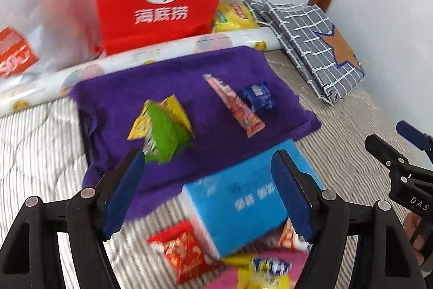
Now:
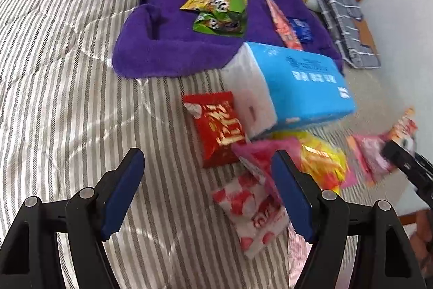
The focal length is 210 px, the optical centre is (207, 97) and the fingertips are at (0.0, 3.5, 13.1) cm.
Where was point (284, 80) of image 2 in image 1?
[224, 219]
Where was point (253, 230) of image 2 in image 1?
out of view
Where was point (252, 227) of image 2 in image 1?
out of view
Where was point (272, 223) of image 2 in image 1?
out of view
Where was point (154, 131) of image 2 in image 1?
[136, 265]
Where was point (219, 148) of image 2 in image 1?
[184, 274]
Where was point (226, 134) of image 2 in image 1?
[188, 264]
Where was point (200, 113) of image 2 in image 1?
[163, 251]
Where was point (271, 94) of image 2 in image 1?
[212, 237]
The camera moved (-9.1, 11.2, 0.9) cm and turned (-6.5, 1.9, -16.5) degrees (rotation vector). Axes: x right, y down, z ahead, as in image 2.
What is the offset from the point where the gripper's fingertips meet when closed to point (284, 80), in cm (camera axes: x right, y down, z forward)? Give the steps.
In image 1: (224, 219)
Lens distortion: too large to triangulate
Depth ≈ 18.4 cm
Right of the camera ≈ 7.1 cm
Down from the camera ≈ -1.5 cm
Offset = (right, down, depth) - fingertips = (7.1, -1.5, 18.4) - (0.0, 3.5, 13.1) = (7.1, -5.0, 5.3) cm
Would the fingertips close on that exact spot? no
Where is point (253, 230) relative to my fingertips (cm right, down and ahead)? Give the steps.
In image 1: out of view, so can't triangulate
Depth ≈ 14.5 cm
Right of the camera ≈ 3.8 cm
Down from the camera ≈ 11.0 cm
Offset = (right, down, depth) - fingertips = (3.8, 11.0, 14.5) - (0.0, 3.5, 13.1) = (3.8, 7.5, 1.4) cm
Would the fingertips close on that exact spot? no
